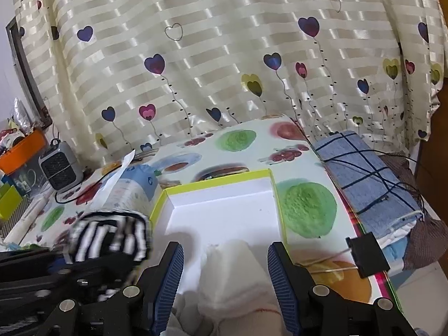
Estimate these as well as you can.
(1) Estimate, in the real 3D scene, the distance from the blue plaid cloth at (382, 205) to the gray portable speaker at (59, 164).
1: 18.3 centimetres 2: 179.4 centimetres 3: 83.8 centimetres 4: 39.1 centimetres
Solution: 3: 83.8 centimetres
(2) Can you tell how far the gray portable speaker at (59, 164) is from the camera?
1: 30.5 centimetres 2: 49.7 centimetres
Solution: 2: 49.7 centimetres
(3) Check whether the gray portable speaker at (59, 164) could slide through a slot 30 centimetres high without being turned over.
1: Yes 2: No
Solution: 1: Yes
